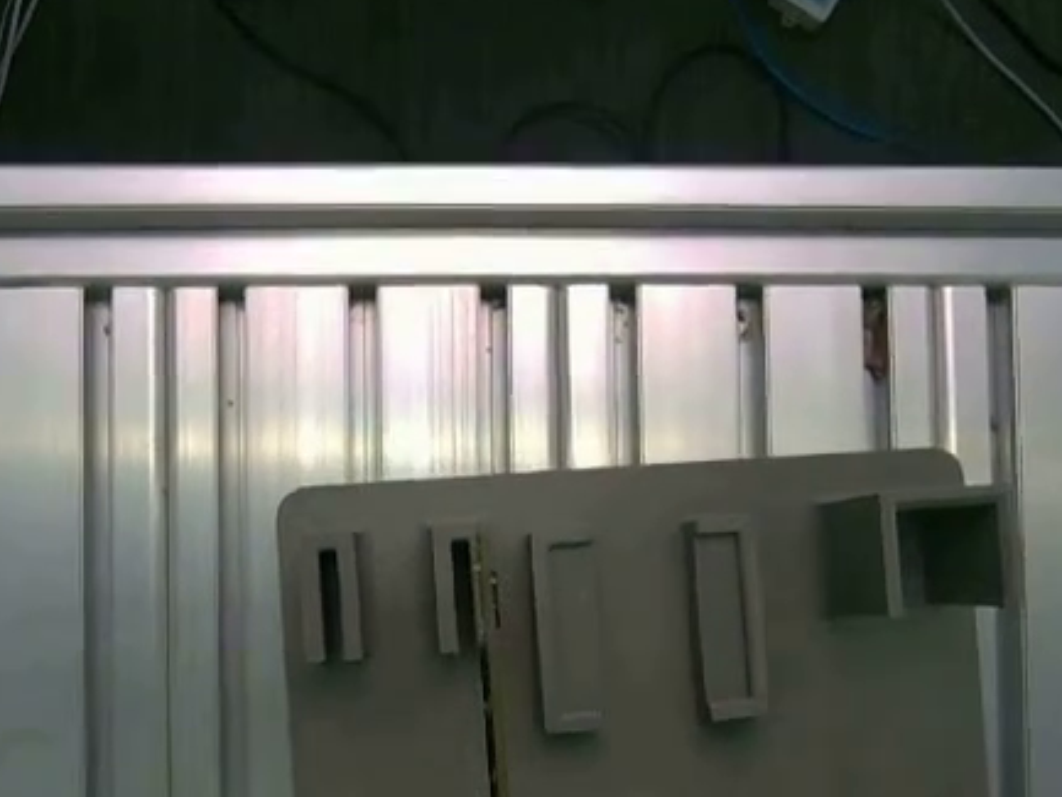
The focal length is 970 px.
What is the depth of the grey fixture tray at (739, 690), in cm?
29.0
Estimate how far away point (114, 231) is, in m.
0.299
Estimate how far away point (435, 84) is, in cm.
113.3
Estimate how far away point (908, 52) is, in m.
1.157
